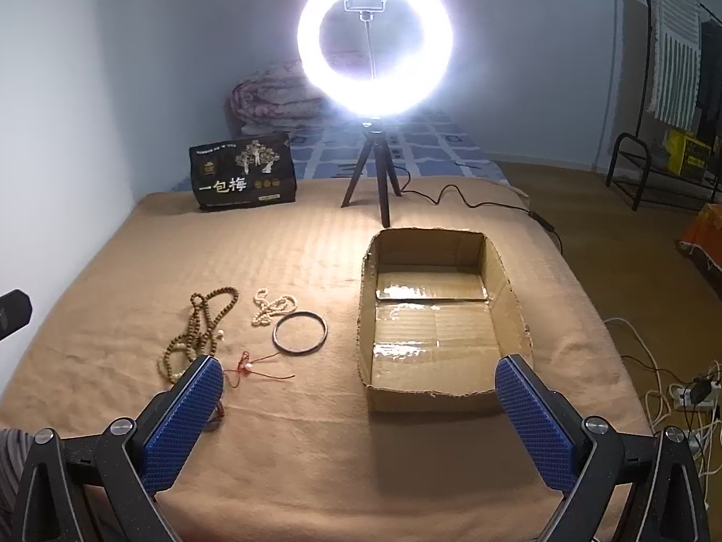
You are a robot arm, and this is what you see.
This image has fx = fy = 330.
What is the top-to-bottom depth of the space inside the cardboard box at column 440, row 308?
5.6 cm
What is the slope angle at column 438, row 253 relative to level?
81 deg
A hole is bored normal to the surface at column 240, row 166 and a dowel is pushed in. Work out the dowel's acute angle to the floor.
15 deg
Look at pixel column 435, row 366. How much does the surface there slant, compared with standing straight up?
89 deg
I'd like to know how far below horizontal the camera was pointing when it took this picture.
39 deg
